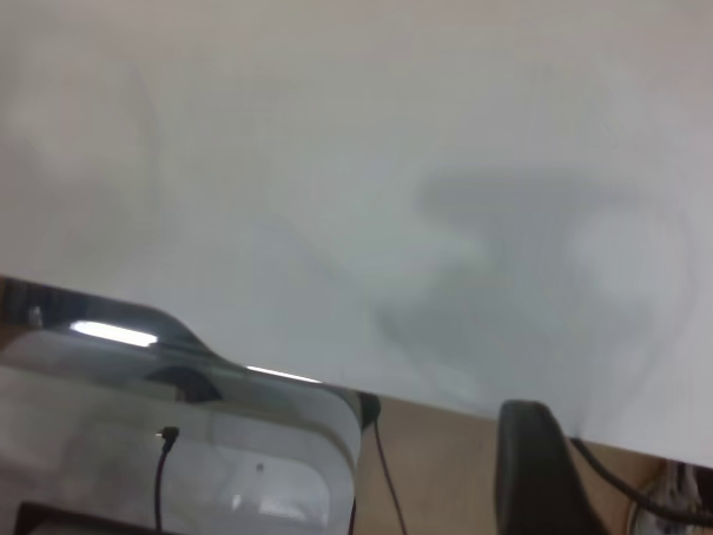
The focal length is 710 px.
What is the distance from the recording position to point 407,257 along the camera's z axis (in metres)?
0.440

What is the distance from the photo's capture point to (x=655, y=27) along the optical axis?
0.419m

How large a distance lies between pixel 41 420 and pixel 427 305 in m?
0.532

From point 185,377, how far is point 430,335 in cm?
50.0

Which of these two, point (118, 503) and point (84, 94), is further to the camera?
point (118, 503)

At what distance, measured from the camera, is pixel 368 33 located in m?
0.425

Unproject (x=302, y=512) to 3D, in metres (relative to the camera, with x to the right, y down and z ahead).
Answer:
(-0.058, 0.262, 0.769)

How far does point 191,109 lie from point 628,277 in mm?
283

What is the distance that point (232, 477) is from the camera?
770 mm

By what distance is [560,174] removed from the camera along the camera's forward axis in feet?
1.415

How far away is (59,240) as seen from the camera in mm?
448

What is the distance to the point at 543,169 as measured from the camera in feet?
1.415

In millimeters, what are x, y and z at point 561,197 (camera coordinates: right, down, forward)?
(123, -42, 433)

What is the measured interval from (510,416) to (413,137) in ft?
1.088

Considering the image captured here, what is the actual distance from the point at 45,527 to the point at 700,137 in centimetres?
71.6

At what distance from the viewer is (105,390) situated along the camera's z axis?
77.3cm

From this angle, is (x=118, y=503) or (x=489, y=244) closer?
(x=489, y=244)

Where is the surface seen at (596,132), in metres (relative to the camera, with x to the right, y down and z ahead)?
(0.142, -0.080, 0.428)

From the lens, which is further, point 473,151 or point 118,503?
point 118,503

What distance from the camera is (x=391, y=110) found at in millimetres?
430

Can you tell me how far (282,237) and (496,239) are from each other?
13.1 centimetres
